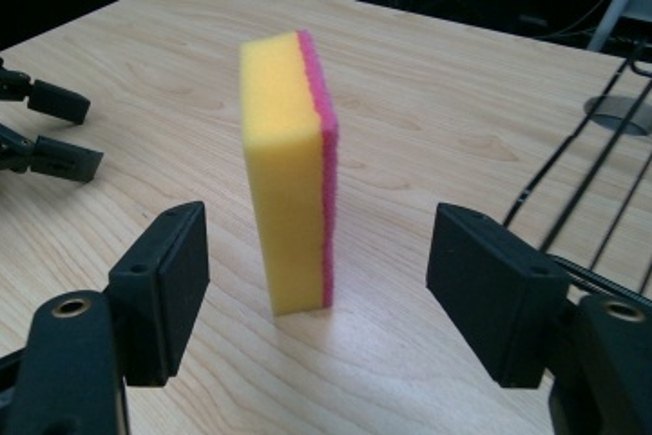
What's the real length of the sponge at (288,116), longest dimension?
0.121 metres

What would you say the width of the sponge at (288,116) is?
0.028 metres

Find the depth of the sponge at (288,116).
0.120 metres

